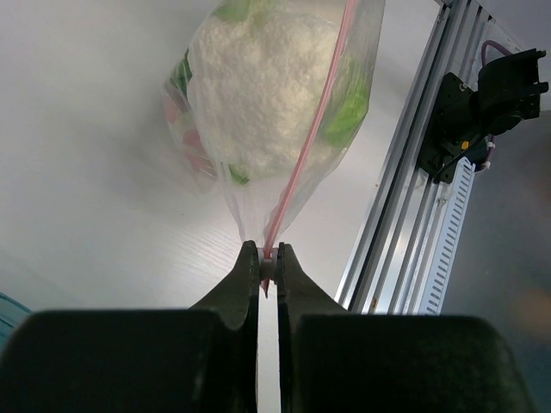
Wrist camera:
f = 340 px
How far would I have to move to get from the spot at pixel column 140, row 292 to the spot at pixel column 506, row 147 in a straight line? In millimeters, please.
665 mm
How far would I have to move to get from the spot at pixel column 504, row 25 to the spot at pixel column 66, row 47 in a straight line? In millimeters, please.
793 mm
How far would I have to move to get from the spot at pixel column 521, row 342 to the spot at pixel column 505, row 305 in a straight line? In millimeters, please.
65 mm
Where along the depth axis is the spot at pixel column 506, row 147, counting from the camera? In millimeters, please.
621 mm
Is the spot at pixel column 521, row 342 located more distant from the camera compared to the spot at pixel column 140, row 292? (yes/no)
yes
